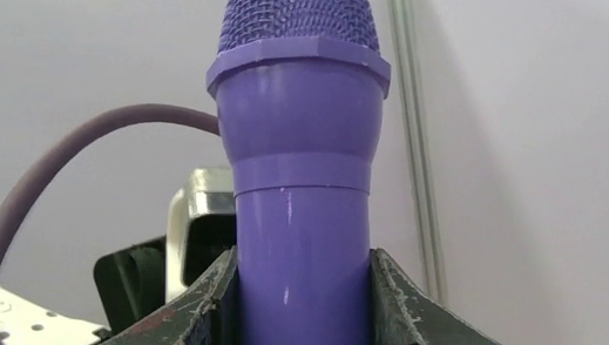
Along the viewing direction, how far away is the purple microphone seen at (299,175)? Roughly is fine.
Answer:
Its depth is about 12 centimeters.
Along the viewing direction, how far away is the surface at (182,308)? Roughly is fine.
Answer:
Its depth is about 10 centimeters.
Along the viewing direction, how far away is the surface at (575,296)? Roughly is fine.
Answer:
Its depth is about 72 centimeters.
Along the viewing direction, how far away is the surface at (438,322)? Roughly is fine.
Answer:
Its depth is about 9 centimeters.
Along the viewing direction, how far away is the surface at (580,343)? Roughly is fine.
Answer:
Its depth is about 73 centimeters.
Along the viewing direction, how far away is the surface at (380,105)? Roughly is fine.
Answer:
Its depth is about 13 centimeters.
